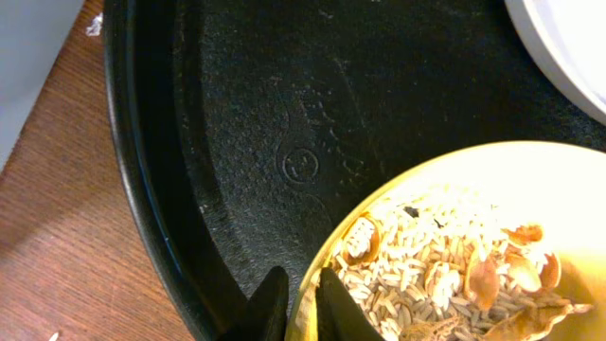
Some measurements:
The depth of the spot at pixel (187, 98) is 12 centimetres.
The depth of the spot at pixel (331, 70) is 12 centimetres.
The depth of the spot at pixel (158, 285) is 13 centimetres.
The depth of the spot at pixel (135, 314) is 14 centimetres.
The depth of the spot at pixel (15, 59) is 11 centimetres.
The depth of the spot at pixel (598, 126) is 12 centimetres.
